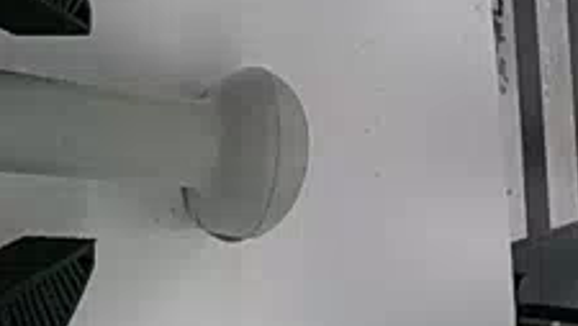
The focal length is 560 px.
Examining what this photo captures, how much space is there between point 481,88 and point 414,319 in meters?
0.22

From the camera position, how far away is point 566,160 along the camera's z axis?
311.4 cm

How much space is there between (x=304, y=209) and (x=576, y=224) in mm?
3311

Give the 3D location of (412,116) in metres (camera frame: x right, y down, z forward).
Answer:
(0.090, -0.034, 0.410)

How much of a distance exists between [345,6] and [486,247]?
26.0cm

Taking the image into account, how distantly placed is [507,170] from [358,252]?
2.32 m

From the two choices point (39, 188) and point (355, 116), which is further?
point (355, 116)

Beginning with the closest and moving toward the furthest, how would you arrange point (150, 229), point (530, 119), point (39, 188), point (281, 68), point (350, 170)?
point (39, 188), point (150, 229), point (281, 68), point (350, 170), point (530, 119)

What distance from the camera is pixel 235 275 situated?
279 millimetres

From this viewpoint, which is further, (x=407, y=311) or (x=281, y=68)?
(x=407, y=311)

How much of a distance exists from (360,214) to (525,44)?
2690 mm

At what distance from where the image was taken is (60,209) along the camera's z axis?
221 millimetres

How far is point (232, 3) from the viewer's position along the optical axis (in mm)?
282

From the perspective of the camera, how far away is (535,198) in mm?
2720

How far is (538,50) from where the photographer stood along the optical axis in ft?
9.43

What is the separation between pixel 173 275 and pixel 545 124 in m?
2.98

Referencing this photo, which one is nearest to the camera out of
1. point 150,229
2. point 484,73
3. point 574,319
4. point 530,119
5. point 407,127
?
point 150,229

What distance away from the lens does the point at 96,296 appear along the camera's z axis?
0.23 m

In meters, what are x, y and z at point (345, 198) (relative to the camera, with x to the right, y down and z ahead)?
(0.035, 0.022, 0.347)

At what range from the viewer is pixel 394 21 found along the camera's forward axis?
0.40 metres

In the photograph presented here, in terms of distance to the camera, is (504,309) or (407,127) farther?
(504,309)

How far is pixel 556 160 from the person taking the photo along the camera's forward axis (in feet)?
9.81

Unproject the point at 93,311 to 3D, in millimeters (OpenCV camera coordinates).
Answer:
(-79, 60, 228)
